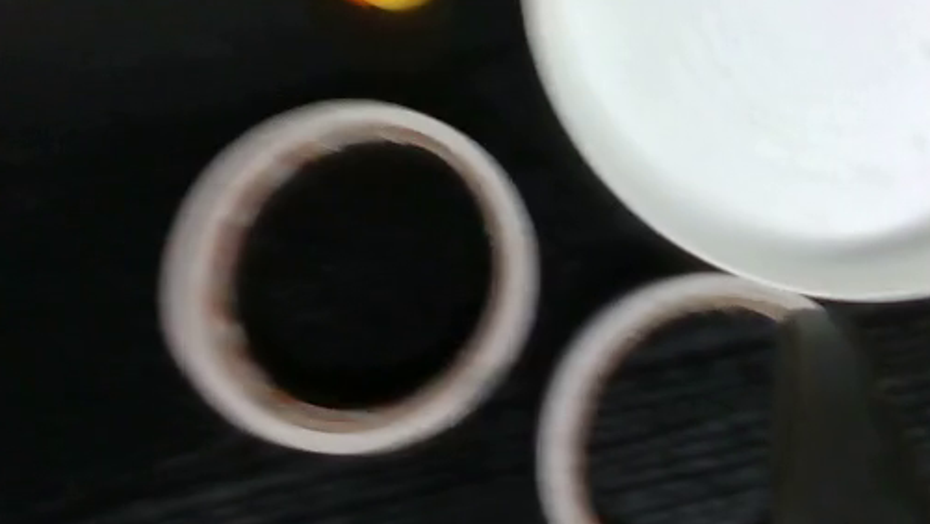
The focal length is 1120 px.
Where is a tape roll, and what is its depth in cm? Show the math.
Pixel: (195, 298)
Edges: (162, 278), (537, 278)
Span in the image = 537 - 162 = 375 px
True span: about 10.9 cm
Distance from the camera = focal length * true span / span in the image = 1120 * 10.9 / 375 = 32.6 cm
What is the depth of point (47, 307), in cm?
32.4
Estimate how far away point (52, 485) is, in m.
0.316
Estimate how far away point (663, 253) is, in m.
0.339
